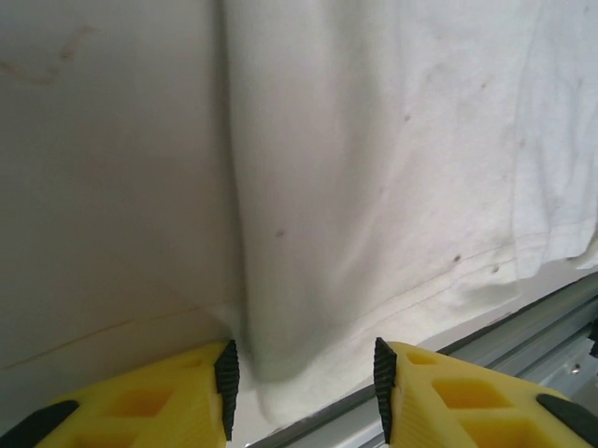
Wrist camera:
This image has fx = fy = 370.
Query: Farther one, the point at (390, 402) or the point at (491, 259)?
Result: point at (491, 259)
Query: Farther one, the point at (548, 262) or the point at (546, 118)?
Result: point at (548, 262)
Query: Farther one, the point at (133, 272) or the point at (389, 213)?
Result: point at (389, 213)
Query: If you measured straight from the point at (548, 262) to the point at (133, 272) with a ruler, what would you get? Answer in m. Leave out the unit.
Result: 0.205
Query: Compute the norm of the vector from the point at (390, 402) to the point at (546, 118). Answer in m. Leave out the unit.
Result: 0.123
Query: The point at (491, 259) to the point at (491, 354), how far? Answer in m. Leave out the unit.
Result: 0.061
